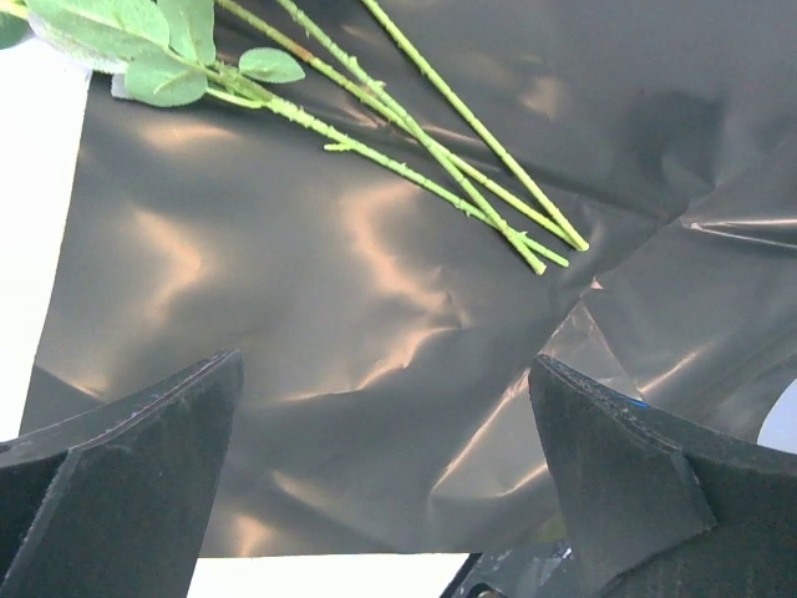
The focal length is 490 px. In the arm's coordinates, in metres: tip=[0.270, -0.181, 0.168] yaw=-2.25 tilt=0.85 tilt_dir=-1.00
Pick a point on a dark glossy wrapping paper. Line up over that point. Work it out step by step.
Dark glossy wrapping paper: at (389, 323)
Where the gripper would land: (301, 314)
Gap right in the picture ~ 0.055 m
Gap up in the picture ~ -0.007 m
Picture right, in the arm's axes = (cos(yaw), sin(yaw)) = (cos(-2.25), sin(-2.25)) = (-0.628, -0.778)
Picture up, in the arm's axes = (-sin(yaw), cos(yaw)) = (0.778, -0.628)
Move = gap right * picture right + gap up * picture up = 0.055 * (-0.628, -0.778) + (-0.007) * (0.778, -0.628) = (-0.040, -0.038) m
Target = tip + move = (0.270, -0.181) + (-0.040, -0.038) = (0.230, -0.219) m
Length of the move = sqrt((-0.040)**2 + (-0.038)**2) = 0.055 m
Already lined up (within 0.02 m)? 0.055 >= 0.02, so no
